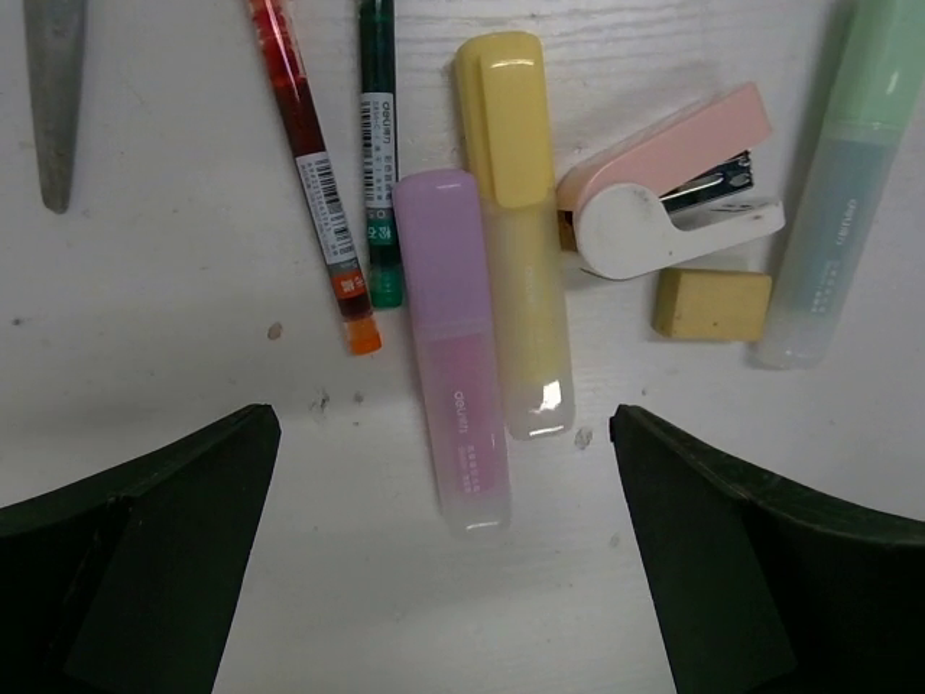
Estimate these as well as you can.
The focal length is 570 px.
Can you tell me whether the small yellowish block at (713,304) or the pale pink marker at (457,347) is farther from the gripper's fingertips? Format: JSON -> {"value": "small yellowish block"}
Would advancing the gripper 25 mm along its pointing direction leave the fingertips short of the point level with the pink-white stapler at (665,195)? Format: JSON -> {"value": true}
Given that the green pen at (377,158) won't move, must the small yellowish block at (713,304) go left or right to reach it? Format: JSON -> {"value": "left"}
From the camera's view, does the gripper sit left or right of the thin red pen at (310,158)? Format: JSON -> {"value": "right"}
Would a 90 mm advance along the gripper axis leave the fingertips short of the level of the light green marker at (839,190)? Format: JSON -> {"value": false}
